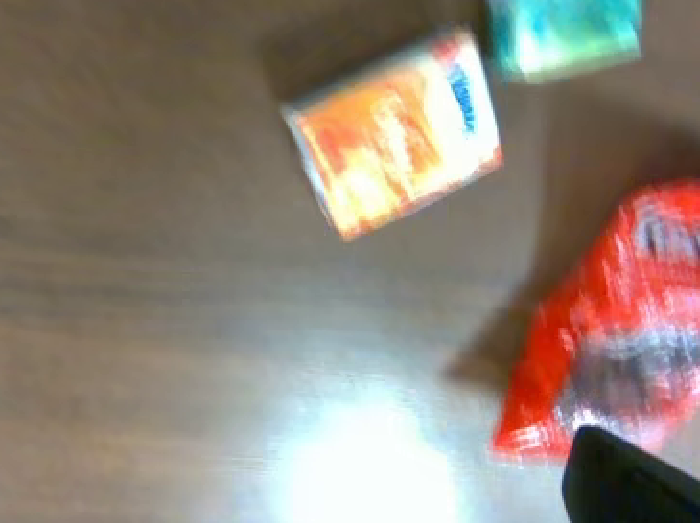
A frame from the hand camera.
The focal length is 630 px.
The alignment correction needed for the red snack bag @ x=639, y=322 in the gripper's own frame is 175 millimetres to the right and 88 millimetres down.
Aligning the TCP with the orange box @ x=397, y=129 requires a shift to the right.
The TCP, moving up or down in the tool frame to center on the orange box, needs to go 7 millimetres up.
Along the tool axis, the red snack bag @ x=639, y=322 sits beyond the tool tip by 173 millimetres.
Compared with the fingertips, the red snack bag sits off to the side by 175 millimetres to the right.
